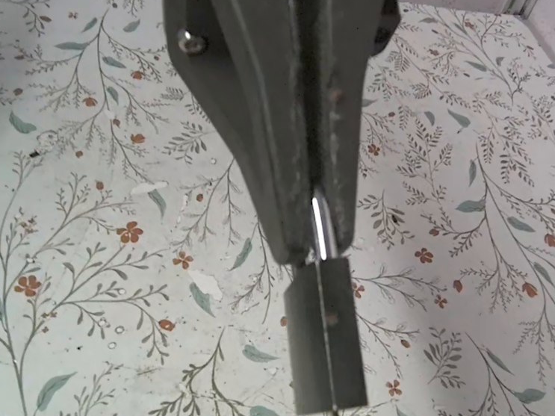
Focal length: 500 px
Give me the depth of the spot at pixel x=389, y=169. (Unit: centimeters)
50.6 cm, roughly.
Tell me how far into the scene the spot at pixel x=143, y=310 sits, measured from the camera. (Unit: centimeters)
37.2 cm from the camera.
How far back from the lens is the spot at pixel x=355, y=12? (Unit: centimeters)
Maybe 11.0 cm.
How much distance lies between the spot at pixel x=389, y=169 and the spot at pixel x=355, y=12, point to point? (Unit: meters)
Approximately 0.408 m.
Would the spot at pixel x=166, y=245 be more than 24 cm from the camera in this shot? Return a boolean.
True
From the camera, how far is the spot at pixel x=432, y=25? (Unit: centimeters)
It's roughly 69.7 cm from the lens.
